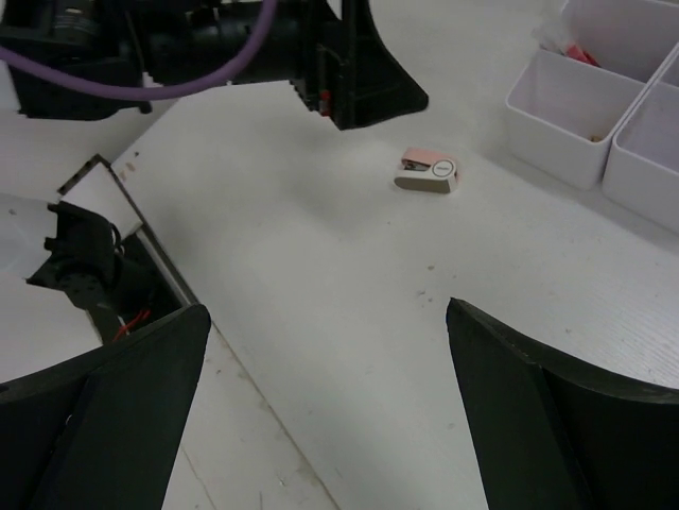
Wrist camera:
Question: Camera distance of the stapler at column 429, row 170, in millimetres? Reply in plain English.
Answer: Measured from the camera, the stapler at column 429, row 170 is 426 mm away.

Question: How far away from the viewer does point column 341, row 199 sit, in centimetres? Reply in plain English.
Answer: The z-distance from the camera to point column 341, row 199 is 48.3 cm.

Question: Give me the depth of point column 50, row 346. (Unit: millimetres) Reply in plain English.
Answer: The depth of point column 50, row 346 is 563 mm.

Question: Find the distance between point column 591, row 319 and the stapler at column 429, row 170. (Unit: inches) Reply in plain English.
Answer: Going straight from point column 591, row 319 to the stapler at column 429, row 170 covers 7.9 in.

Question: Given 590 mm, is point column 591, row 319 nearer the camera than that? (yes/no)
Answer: Yes

